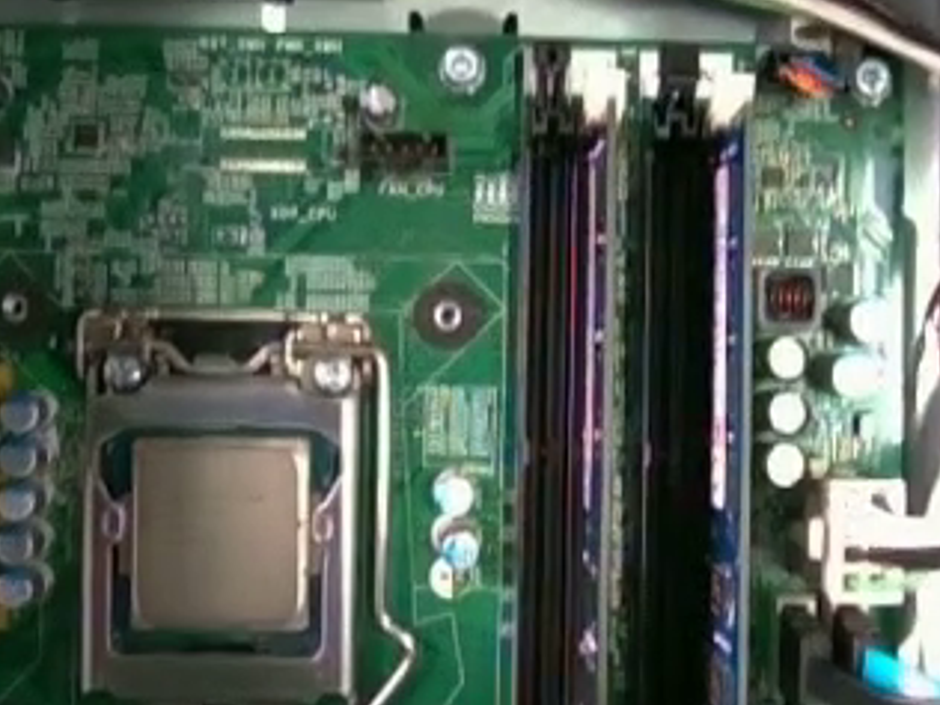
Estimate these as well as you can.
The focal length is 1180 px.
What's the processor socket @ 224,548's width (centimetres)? approx. 3.0 cm
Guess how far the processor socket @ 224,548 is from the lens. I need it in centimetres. approx. 19.9 cm
